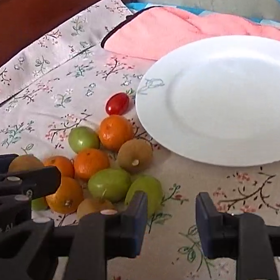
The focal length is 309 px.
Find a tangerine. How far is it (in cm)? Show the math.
Location: (114, 132)
Opposite edges: (101, 143), (127, 120)
Size in pixels = sqrt((127 - 101)^2 + (143 - 120)^2) = 35 px
Real size ≈ 3.2 cm
Distance from the camera = focal length * real size / size in pixels = 309 * 3.2 / 35 = 28.3 cm
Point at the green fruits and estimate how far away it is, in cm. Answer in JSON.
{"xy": [108, 183], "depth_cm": 23.3}
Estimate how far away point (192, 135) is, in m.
0.271
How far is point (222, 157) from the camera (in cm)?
24.4
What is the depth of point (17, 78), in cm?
40.6
